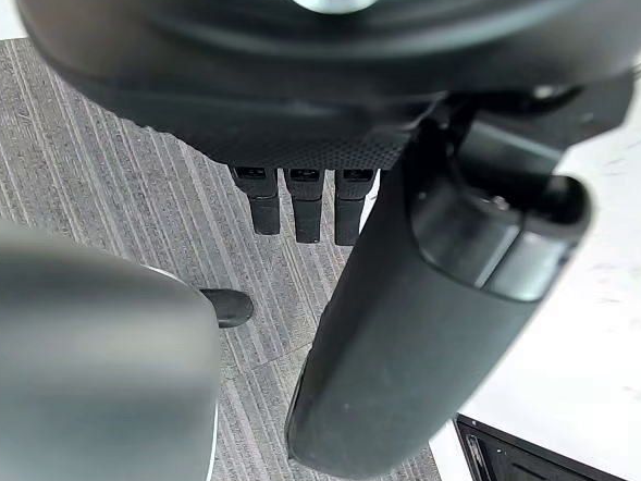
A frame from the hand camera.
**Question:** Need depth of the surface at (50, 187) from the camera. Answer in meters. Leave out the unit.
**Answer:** 0.553

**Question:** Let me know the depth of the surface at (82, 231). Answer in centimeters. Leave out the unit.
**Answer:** 55.8

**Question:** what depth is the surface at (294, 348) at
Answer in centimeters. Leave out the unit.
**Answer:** 63.7

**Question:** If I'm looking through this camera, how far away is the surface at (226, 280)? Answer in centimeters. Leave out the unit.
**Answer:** 61.7

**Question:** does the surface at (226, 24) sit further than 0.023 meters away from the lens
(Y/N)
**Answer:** Y

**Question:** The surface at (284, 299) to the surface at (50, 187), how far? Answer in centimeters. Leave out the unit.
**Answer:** 43.5

